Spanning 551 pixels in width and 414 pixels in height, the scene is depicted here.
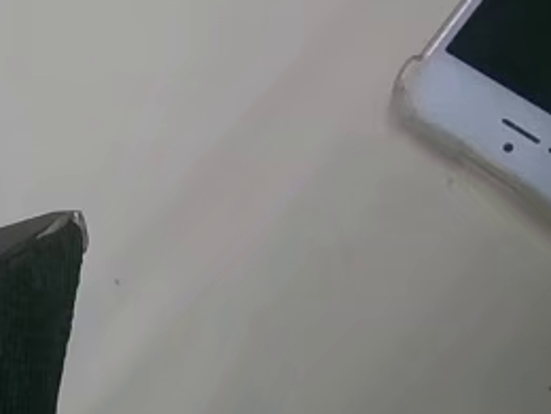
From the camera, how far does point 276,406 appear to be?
0.181 m

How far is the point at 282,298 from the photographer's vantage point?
0.191 metres

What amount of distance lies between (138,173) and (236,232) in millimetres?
31

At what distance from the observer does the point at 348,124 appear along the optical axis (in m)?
0.204

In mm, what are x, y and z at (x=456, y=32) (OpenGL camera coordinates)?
(42, 40, -191)

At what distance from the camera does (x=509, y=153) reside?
181 millimetres

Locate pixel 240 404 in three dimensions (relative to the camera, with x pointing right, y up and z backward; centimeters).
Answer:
(-0.7, -4.2, -18.2)

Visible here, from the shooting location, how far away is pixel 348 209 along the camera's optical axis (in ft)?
0.641

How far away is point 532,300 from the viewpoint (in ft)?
0.577

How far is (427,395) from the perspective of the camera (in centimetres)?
17.3

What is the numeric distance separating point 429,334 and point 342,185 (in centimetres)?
4.1

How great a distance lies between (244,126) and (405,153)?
0.041 m

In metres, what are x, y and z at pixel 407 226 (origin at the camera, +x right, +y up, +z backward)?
(0.030, -0.004, -0.190)

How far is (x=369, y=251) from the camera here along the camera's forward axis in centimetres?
19.0

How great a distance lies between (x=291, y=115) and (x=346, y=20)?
0.098 feet

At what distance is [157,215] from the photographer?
0.677 ft

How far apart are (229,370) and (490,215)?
67 mm

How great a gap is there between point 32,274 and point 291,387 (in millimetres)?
103
